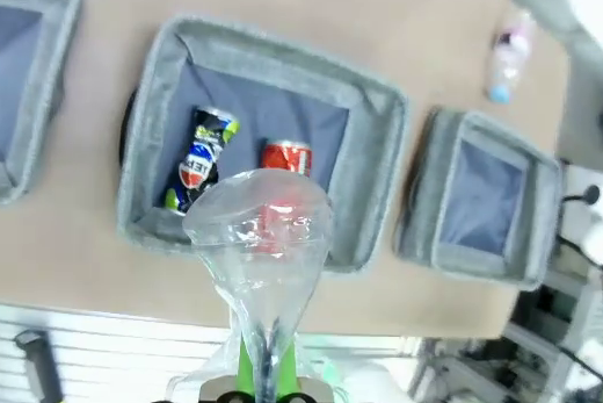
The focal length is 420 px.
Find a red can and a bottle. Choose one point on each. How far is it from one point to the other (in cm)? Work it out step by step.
Red can: pixel (290, 156), depth ≈ 42.6 cm
Bottle: pixel (511, 47), depth ≈ 49.9 cm
Difference in the image plane ≈ 41.7 cm
Depth difference = 49.9 − 42.6 = 7.3 cm
Distance = √(difference in the image plane² + depth difference²) = √(41.7² + 7.3²) = 42.3 cm
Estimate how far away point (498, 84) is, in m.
0.52
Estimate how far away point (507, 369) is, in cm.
197.5
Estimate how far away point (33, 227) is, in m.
0.41
